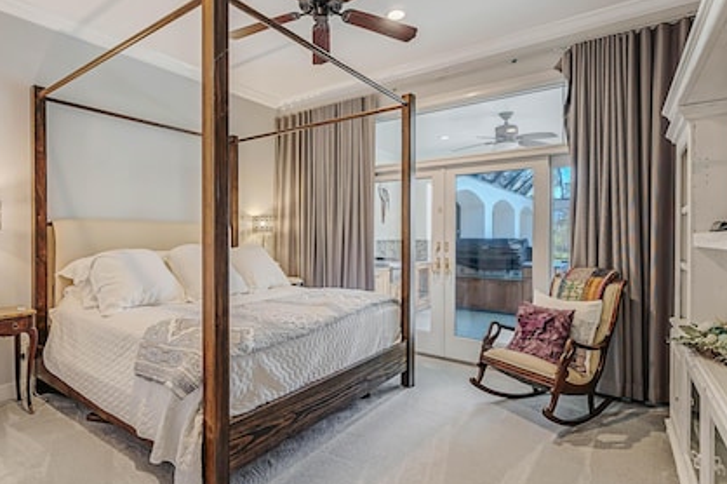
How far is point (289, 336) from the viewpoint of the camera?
90.0 inches

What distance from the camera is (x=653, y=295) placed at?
10.7ft

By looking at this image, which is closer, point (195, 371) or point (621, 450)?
point (195, 371)

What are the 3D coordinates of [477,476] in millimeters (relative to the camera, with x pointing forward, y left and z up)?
(2236, -545, -1158)

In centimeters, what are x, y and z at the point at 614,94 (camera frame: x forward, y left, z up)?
(339, -181, 108)

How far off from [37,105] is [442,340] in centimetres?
398

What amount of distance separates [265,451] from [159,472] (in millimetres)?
558

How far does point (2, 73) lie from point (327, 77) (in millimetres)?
2740

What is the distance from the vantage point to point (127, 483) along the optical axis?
1.99m

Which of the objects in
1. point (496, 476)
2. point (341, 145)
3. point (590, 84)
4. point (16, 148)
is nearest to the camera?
point (496, 476)

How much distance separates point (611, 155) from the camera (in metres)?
3.41

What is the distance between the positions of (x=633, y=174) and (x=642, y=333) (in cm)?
113

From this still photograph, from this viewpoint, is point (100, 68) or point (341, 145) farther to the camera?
point (341, 145)

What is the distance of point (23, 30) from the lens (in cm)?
293

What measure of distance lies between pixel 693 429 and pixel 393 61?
346 centimetres

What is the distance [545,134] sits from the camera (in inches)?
152

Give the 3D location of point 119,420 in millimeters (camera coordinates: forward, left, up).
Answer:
(2197, 1302, -943)

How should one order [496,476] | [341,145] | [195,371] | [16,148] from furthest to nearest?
[341,145] → [16,148] → [496,476] → [195,371]

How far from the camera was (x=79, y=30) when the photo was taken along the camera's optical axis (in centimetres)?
319

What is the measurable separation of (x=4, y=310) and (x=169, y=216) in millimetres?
1555

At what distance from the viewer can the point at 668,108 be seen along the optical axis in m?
2.31

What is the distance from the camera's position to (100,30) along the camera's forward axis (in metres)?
3.28
